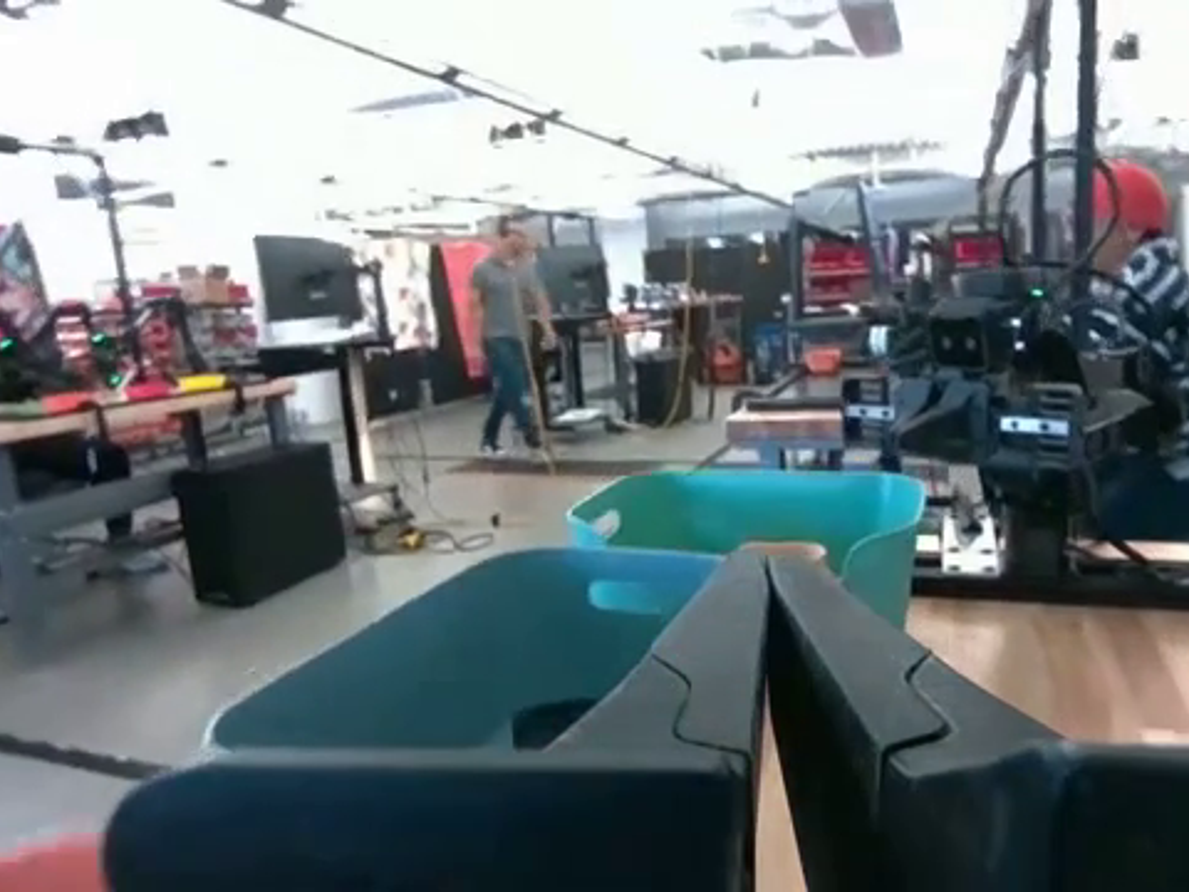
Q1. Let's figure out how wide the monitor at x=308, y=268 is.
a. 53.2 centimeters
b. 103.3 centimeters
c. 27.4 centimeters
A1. a.

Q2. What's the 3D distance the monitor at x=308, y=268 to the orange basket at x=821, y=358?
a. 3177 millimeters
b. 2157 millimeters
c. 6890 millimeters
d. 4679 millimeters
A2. a.

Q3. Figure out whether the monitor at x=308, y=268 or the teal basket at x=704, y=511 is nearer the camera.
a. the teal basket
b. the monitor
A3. a.

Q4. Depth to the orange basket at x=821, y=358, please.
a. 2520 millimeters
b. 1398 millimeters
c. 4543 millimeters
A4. a.

